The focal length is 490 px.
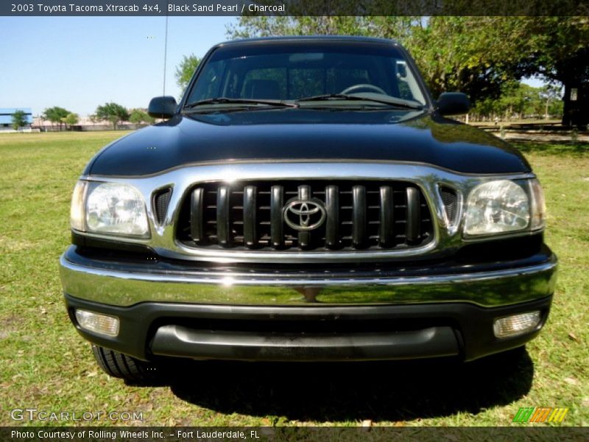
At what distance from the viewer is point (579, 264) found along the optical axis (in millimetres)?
4426

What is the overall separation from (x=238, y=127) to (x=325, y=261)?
0.84 m

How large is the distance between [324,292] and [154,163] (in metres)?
0.88

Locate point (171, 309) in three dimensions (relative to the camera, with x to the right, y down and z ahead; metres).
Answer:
(-0.47, 0.34, 1.87)

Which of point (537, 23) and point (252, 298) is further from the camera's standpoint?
point (537, 23)

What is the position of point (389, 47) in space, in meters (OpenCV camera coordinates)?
(0.69, -1.25, 3.53)

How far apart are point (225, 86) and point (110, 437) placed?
231 centimetres

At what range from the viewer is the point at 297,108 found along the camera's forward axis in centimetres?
277

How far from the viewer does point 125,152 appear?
7.26 feet

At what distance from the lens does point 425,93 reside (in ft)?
10.4

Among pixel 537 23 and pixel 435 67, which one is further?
pixel 435 67

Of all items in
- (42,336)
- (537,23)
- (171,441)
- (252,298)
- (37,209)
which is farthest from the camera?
(537,23)

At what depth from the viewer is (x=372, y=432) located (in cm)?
220

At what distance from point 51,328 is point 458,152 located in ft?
9.06

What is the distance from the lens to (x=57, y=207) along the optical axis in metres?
7.45

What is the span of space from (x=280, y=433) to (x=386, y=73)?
2.39 meters

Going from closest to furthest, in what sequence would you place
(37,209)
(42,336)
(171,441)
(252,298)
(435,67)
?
1. (252,298)
2. (171,441)
3. (42,336)
4. (37,209)
5. (435,67)

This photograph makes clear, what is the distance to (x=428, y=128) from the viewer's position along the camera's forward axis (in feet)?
7.74

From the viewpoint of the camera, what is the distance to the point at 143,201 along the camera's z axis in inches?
77.6

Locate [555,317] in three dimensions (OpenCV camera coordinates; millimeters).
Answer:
(1774, 658, 3316)

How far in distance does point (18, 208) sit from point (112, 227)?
20.6ft

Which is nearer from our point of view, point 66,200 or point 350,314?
point 350,314

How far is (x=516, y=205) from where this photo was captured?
6.62 feet
